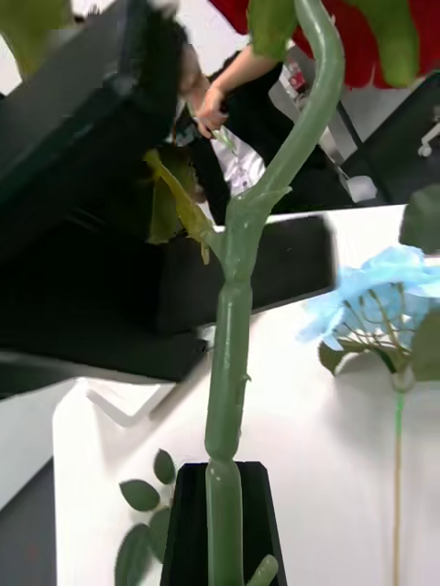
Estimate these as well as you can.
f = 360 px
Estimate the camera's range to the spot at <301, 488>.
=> about 33.8 centimetres
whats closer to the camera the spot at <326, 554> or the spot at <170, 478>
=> the spot at <326, 554>
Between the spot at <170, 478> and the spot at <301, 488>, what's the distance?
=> about 17.9 centimetres
